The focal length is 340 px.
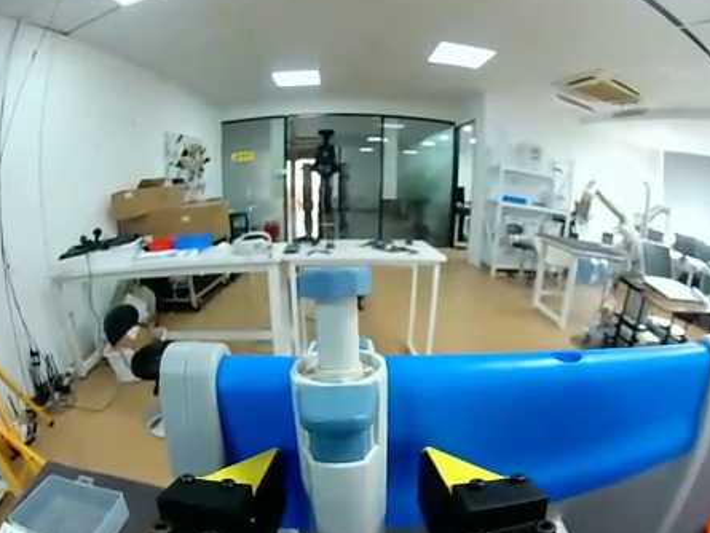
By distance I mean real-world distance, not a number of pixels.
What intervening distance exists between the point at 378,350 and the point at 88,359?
2.11 meters

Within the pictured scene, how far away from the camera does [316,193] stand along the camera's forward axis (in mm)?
3044

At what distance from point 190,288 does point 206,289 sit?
311 millimetres

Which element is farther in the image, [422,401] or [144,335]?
[144,335]

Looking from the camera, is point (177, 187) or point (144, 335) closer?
point (144, 335)

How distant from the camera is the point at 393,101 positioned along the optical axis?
5193 mm

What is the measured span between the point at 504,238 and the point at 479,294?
114.0cm

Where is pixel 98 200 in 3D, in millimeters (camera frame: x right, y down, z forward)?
(-2178, -684, 2274)

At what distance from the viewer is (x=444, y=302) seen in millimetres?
3140

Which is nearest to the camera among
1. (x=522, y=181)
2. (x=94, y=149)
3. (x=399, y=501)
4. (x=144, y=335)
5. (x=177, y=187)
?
(x=399, y=501)

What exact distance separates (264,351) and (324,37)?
118.17 inches

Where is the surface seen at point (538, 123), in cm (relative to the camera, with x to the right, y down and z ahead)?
(251.6, -211.1, 396.0)

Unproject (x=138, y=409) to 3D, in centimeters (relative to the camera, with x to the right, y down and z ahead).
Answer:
(-119.9, 72.9, 145.6)

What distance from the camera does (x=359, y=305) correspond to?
9.989 ft

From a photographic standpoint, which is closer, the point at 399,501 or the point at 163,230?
the point at 399,501

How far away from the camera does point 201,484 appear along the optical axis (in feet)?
0.23

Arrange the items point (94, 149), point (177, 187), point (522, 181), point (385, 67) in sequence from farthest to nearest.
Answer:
point (522, 181) → point (385, 67) → point (177, 187) → point (94, 149)

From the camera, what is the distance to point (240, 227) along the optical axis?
4.17 metres

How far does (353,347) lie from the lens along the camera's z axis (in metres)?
0.08

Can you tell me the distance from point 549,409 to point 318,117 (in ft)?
19.38

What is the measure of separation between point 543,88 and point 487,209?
1903 mm

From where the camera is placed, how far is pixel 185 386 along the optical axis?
9.5 centimetres

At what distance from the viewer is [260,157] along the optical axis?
546.5cm
